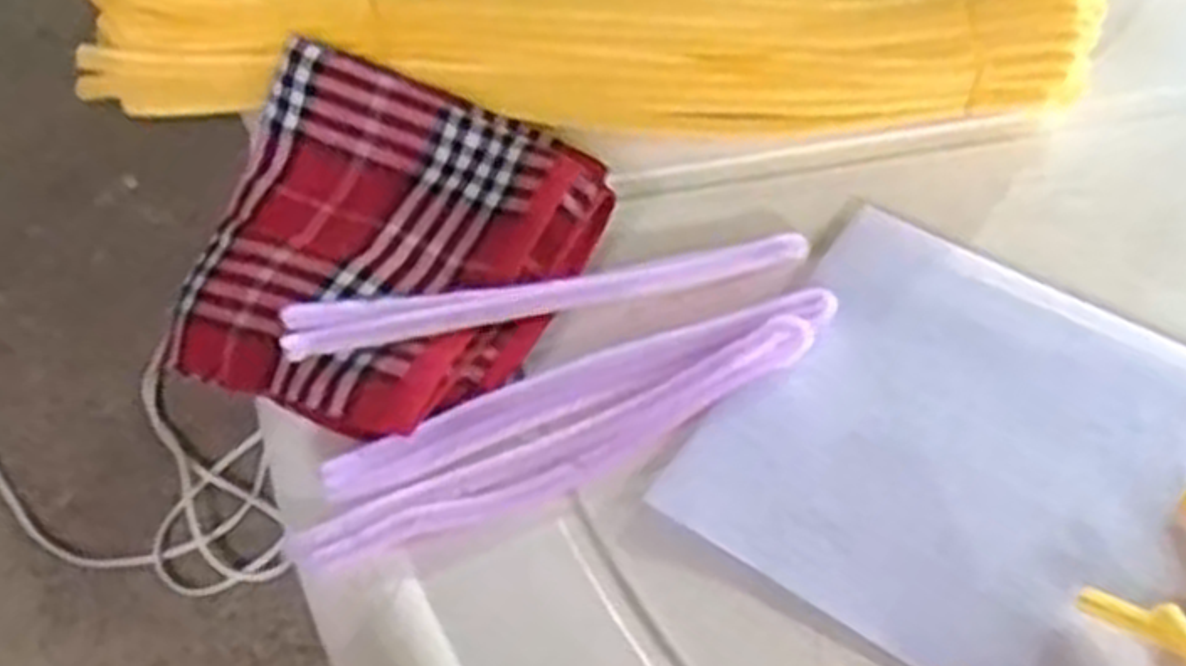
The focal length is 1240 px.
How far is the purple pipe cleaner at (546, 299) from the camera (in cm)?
34.5
